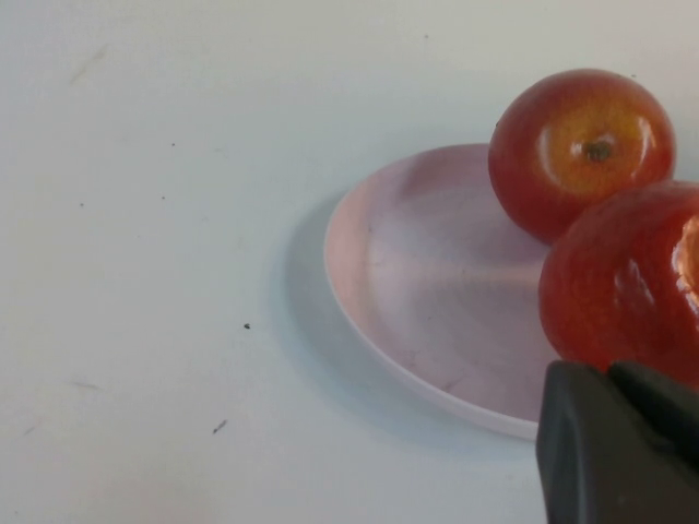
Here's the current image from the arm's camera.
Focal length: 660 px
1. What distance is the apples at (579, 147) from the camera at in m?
0.271
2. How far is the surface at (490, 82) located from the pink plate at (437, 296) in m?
0.222
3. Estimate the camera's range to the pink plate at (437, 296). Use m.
0.295
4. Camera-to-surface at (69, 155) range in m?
0.380
